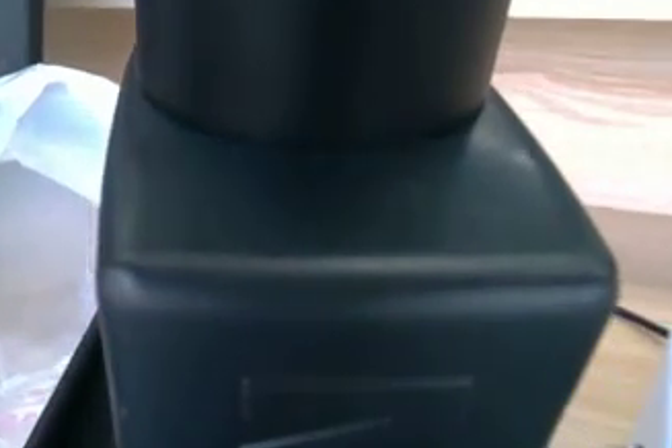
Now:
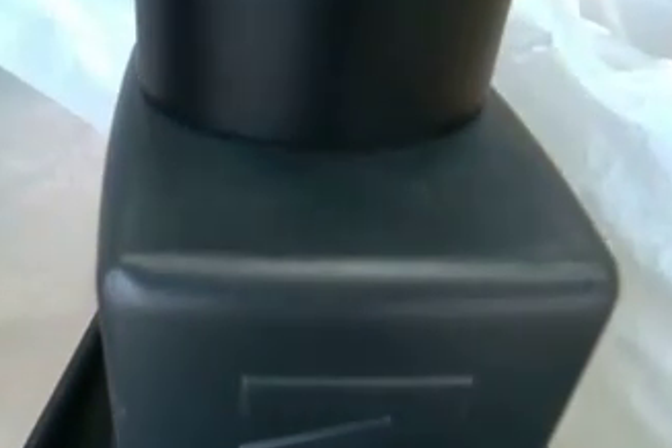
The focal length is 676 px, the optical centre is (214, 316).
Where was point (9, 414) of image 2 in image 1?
[35, 310]
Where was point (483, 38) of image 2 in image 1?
on the gripper
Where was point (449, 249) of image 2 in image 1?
on the gripper
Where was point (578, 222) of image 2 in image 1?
on the gripper
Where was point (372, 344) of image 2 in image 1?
on the gripper
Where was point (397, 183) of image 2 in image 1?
on the gripper
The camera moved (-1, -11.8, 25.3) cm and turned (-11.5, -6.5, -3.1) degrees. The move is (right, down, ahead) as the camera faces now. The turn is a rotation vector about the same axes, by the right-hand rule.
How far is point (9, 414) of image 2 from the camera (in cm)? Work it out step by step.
Match in image 1: (35, 310)
Lens distortion: small
With the camera's turn undone = (35, 310) rotated by (11.5, 6.5, 3.1) degrees = (116, 166)
Disparity in y = 166 - 414 = -248 px
Pixels from centre = 166 - 316 = -150 px
Depth = (focal length × move down - pixels from centre × move ahead) / disparity = (676 × (-11.8) - (-150) × 25.3) / (-248) = (-7976.8 - (-3795)) / (-248) = -4181.8 / (-248) = 16.9 cm
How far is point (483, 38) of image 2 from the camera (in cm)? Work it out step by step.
Match in image 1: it moves with the camera, so can't triangulate
Estimated depth ≈ 5.3 cm
